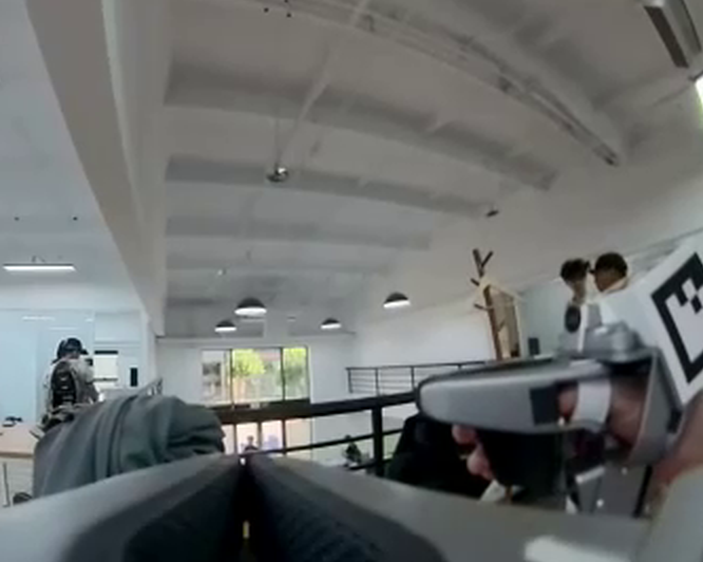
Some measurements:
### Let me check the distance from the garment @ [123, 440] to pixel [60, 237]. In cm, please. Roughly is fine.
591 cm

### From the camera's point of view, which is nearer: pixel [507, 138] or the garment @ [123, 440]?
the garment @ [123, 440]

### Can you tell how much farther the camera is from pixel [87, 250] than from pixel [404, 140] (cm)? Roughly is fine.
85 cm

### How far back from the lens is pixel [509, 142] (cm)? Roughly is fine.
429 cm

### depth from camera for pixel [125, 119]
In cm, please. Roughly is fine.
102 cm

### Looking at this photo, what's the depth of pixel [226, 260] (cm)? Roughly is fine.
564 cm

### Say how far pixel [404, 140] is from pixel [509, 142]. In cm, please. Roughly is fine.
171 cm

